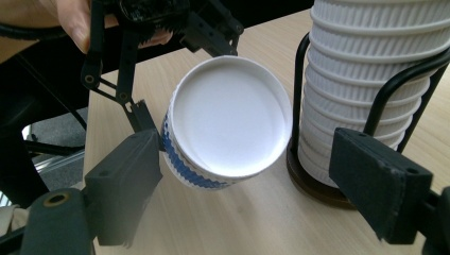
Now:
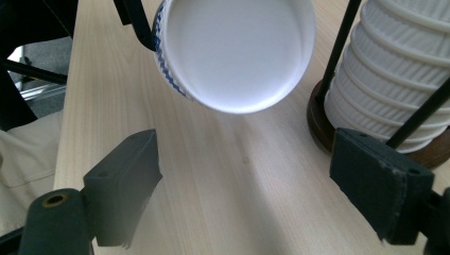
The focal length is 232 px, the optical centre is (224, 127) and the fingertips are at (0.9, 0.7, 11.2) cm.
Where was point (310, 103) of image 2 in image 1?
[287, 155]
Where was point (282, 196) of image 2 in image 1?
[273, 236]
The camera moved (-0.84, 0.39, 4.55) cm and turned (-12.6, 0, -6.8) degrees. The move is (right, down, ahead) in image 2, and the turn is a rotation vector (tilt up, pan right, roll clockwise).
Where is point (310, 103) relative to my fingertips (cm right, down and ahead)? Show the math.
Same point in image 1: (287, 155)
Lens distortion: small
With the camera's turn undone = (287, 155) rotated by (12.6, 0, 6.8) degrees = (286, 111)
Disparity in x = 286 - 310 = -24 px
Pixels from centre = 286 - 224 = 62 px
Depth = (focal length * move right - pixels from centre * move ahead) / disparity = (232 * (-0.84) - 62 * 4.55) / (-24) = (-194.88 - 282.1) / (-24) = -476.98 / (-24) = 19.9 cm
Right of the camera = (x - centre x) * depth / focal length = (310 - 224) * 19.9 / 232 = 7.4 cm
Down from the camera = (y - centre y) * depth / focal length = (103 - 127) * 19.9 / 232 = -2.1 cm
Offset = (right, down, depth) - fingertips = (7.4, -2.1, 19.9) - (0.9, 0.7, 11.2) = (6.5, -2.8, 8.7) cm
Between the fingers? no
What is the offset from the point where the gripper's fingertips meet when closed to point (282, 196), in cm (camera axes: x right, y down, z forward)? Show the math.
Same point in image 1: (273, 236)
Lens distortion: small
With the camera's turn undone = (273, 236) rotated by (12.6, 0, 6.8) degrees = (260, 183)
Disparity in x = 260 - 282 = -22 px
Pixels from centre = 260 - 224 = 36 px
Depth = (focal length * move right - pixels from centre * move ahead) / disparity = (232 * (-0.84) - 36 * 4.55) / (-22) = (-194.88 - 163.8) / (-22) = -358.68 / (-22) = 16.3 cm
Right of the camera = (x - centre x) * depth / focal length = (282 - 224) * 16.3 / 232 = 4.1 cm
Down from the camera = (y - centre y) * depth / focal length = (196 - 127) * 16.3 / 232 = 4.8 cm
Offset = (right, down, depth) - fingertips = (4.1, 4.8, 16.3) - (0.9, 0.7, 11.2) = (3.2, 4.1, 5.1) cm
Between the fingers? no
